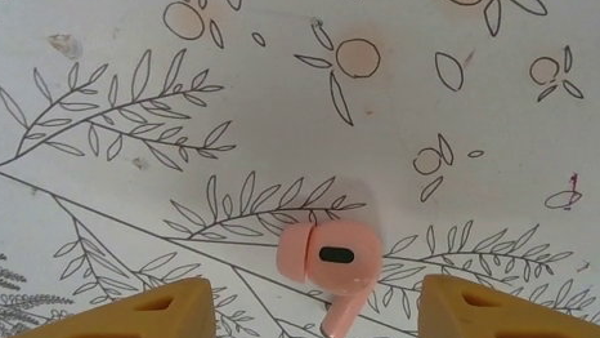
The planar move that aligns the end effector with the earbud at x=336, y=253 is 0.4 cm to the right and 0.0 cm up.
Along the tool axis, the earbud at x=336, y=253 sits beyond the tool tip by 1.3 cm.
